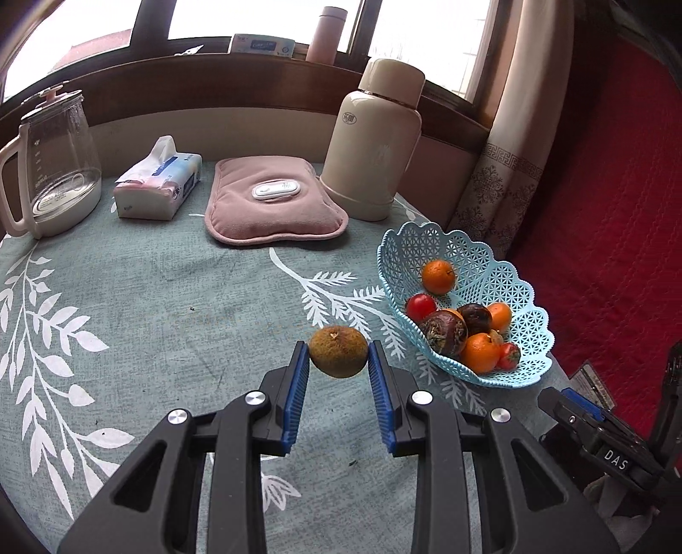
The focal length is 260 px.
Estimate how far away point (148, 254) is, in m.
0.217
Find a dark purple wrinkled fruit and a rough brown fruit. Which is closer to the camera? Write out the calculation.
Dark purple wrinkled fruit: at (443, 330), depth: about 18.7 cm
Rough brown fruit: at (337, 349), depth: about 11.2 cm
Compare the depths: 11.2 < 18.7
Closer: rough brown fruit
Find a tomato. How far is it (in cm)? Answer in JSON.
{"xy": [510, 353], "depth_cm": 20.0}
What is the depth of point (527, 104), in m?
0.529
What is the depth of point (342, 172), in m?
0.351
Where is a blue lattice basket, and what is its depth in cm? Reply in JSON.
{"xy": [486, 281], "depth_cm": 30.1}
